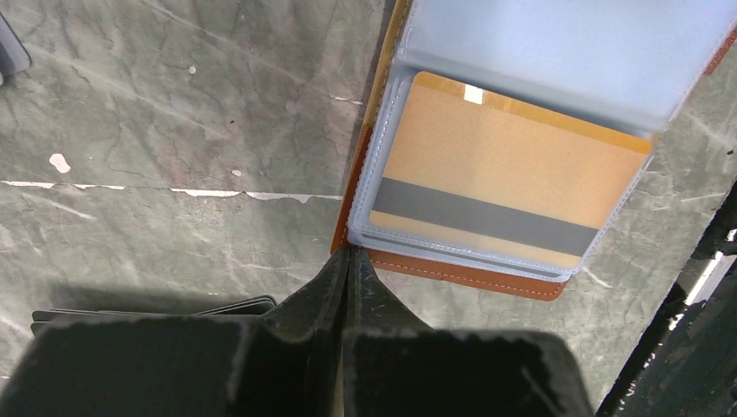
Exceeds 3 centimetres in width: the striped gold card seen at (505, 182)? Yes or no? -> Yes.
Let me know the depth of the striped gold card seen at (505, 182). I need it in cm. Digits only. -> 12.9
